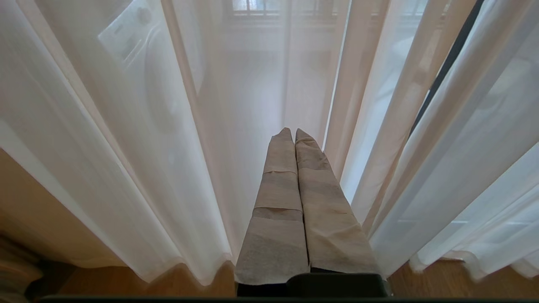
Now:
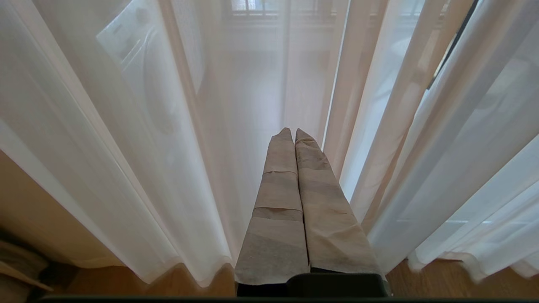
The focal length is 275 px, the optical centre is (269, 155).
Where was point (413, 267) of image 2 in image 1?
[415, 268]
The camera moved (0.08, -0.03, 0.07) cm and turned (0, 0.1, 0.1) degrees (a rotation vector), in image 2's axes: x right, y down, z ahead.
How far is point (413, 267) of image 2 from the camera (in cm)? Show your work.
Match in image 1: (415, 268)
Lens distortion: small
With the camera's turn undone = (415, 268) rotated by (0, -0.1, -0.1) degrees = (415, 268)
Parallax in x = 415 − 413 = 2 px, too small to triangulate
Estimated depth ≈ 115.1 cm
